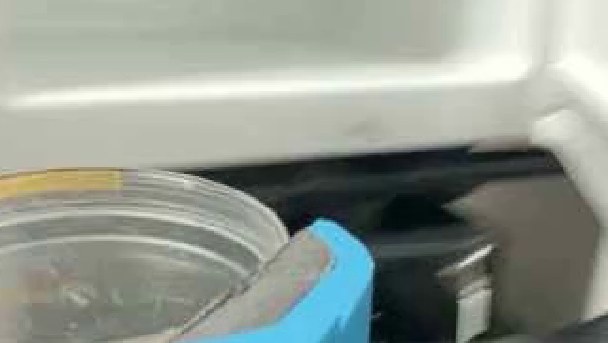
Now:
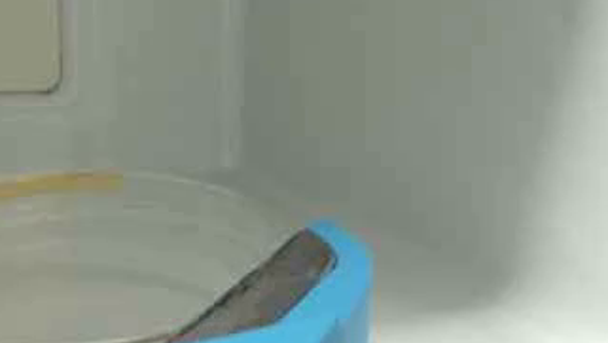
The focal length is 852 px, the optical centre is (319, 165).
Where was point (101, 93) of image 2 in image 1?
out of view
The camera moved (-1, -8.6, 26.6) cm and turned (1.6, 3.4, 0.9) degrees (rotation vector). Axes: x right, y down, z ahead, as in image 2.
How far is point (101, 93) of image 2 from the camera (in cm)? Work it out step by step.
Match in image 1: out of view, so can't triangulate
Depth by eye ≈ 36.5 cm
